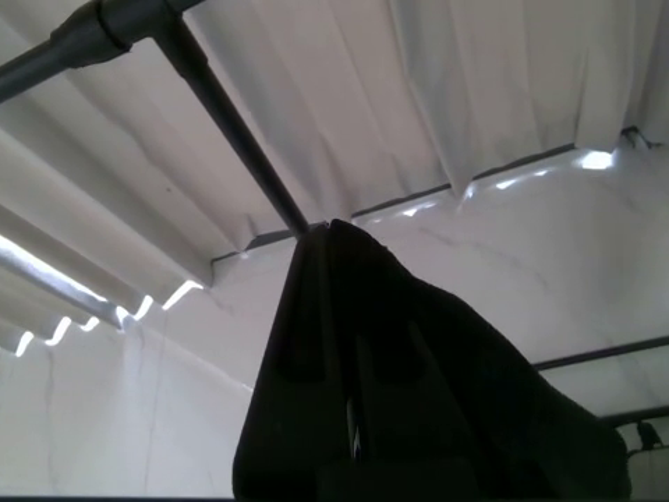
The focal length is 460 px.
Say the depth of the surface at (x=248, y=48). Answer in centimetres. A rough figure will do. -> 104 cm
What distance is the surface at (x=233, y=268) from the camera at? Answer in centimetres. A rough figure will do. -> 162 cm
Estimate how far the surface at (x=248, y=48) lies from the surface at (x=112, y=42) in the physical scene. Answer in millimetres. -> 841 mm
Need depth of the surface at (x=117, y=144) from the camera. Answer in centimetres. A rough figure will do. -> 121 cm
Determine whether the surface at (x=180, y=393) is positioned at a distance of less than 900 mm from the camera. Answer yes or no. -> No
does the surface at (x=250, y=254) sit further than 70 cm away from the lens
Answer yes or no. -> Yes
